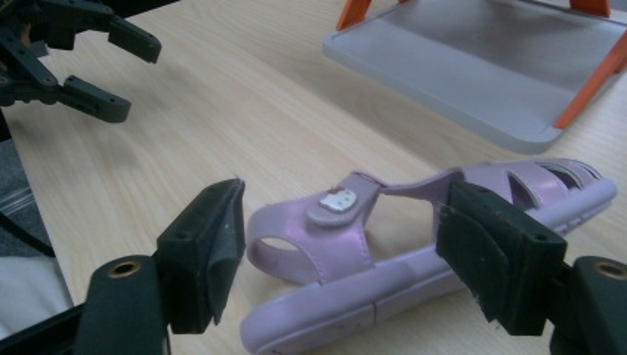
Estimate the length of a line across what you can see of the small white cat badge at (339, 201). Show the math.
True span ≈ 1.5 cm
Edges: (324, 207), (356, 195)
Span in pixels = sqrt((356 - 324)^2 + (207 - 195)^2) = 34 px
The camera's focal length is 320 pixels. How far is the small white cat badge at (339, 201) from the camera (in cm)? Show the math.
Distance = focal length * true span / span in pixels = 320 * 1.5 / 34 = 14.1 cm
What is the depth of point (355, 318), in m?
0.12
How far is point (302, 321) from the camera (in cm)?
11.4
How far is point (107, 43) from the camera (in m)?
0.39
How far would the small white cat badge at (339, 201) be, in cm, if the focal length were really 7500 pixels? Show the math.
Distance = focal length * true span / span in pixels = 7500 * 1.5 / 34 = 330.9 cm
